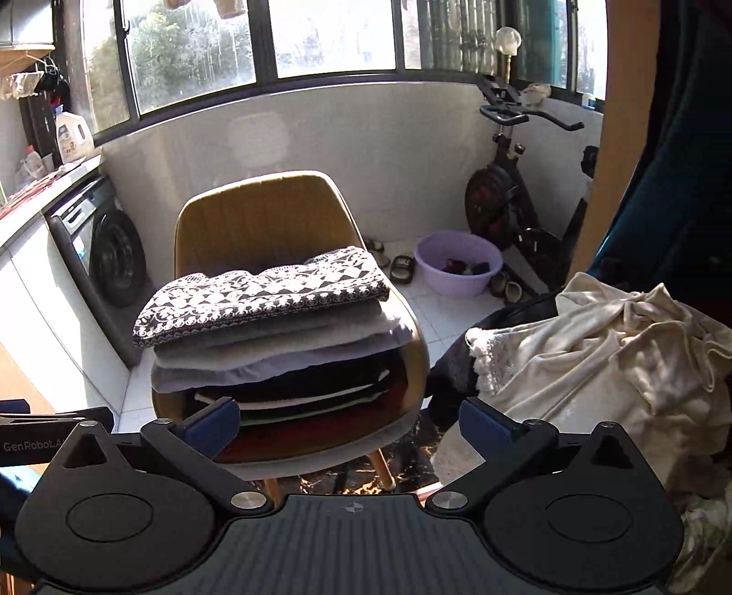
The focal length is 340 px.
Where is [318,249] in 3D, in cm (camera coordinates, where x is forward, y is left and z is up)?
(78.5, 7.4, 15.2)

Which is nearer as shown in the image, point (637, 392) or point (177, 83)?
point (637, 392)

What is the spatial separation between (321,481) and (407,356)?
1.884ft

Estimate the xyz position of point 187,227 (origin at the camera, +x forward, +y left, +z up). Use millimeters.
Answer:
(708, 373, 201)

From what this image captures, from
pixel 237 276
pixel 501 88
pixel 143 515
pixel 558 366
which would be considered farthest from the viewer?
pixel 501 88

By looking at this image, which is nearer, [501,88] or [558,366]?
[558,366]

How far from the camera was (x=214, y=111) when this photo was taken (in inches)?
54.84

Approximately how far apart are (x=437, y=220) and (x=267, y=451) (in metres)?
1.864

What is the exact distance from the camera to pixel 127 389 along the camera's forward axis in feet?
4.098

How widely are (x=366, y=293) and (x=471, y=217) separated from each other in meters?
1.591

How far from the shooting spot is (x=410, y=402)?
24.97 inches

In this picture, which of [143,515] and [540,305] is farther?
[540,305]

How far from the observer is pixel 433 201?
6.554ft

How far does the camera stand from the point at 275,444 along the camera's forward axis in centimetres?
59.6

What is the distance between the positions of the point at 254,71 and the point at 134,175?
835mm

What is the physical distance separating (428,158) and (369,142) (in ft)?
1.233

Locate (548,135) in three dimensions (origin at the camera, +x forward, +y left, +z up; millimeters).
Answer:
(1437, -1077, 972)

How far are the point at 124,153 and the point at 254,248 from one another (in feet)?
4.349

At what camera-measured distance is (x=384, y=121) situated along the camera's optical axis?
5.369 ft

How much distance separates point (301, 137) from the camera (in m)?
1.596

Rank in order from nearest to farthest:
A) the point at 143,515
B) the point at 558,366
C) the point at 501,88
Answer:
the point at 143,515
the point at 558,366
the point at 501,88

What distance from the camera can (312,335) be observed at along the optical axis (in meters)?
0.545

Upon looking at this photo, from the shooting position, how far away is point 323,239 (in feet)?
2.574
